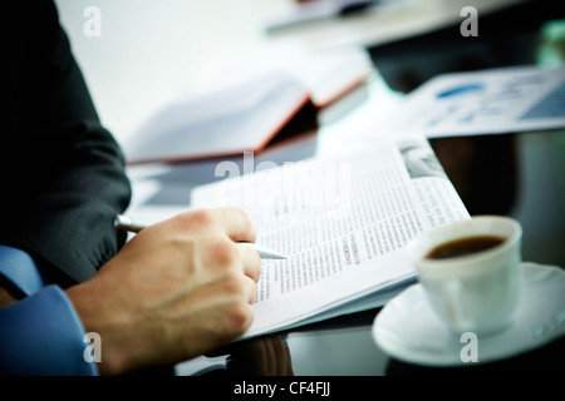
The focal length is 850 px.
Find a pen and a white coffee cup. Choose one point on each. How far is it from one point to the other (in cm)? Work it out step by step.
Pen: at (139, 226), depth ≈ 71.6 cm
White coffee cup: at (472, 275), depth ≈ 47.7 cm
Gap across the image ≈ 22.8 cm
Depth gap = 71.6 - 47.7 = 23.9 cm
Total distance = √(gap across the image² + depth gap²) = √(22.8² + 23.9²) = 33.0 cm
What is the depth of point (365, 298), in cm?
55.7
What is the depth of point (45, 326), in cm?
54.3
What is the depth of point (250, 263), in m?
0.59
